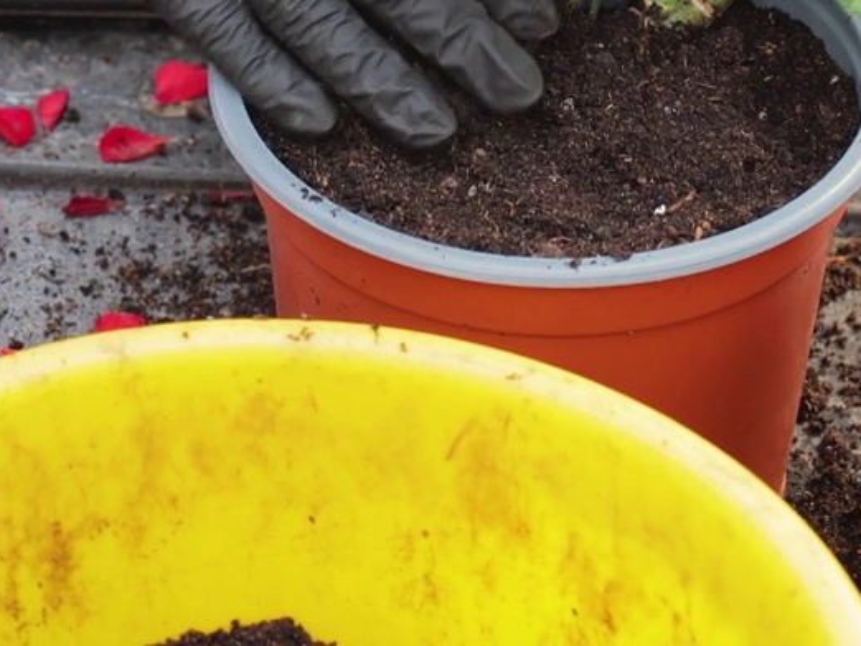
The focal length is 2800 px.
Compute the norm of the vector from the pot rim at (640, 262) to the yellow plastic bucket at (256, 505). (in cm) Roughly is fine. Tell me briefly.
Estimated: 11 centimeters.
Could you estimate how far the yellow plastic bucket at (256, 505) is from the camera in cm? Roughly is fine. Tell me briefly.
Roughly 61 centimeters from the viewpoint.
distance from camera to the brown plastic pot at (604, 308) in cm? Roughly is fine. Tell me briefly.
67 centimeters or so.
